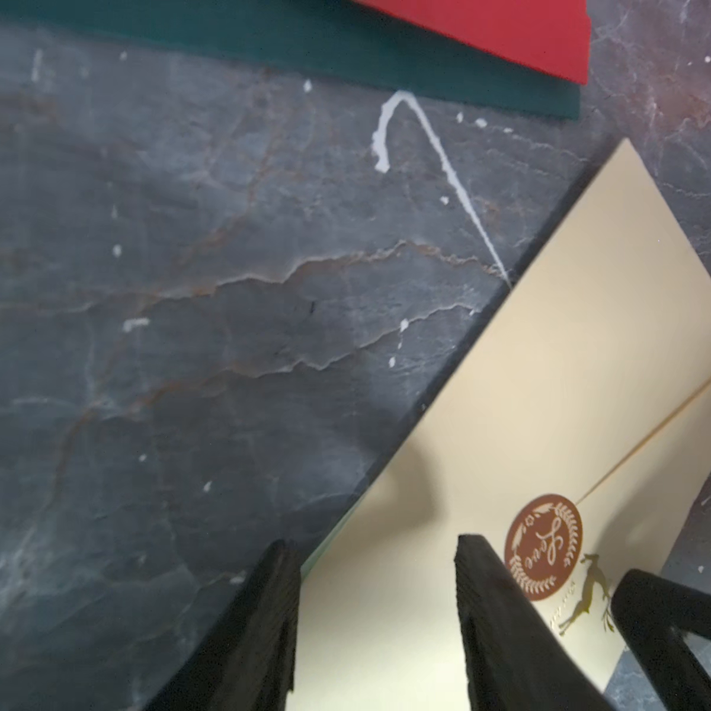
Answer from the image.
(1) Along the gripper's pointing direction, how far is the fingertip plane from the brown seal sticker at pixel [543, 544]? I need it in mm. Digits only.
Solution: 23
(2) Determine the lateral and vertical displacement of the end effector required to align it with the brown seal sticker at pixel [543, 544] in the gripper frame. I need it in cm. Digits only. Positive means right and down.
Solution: 5.3, 2.3
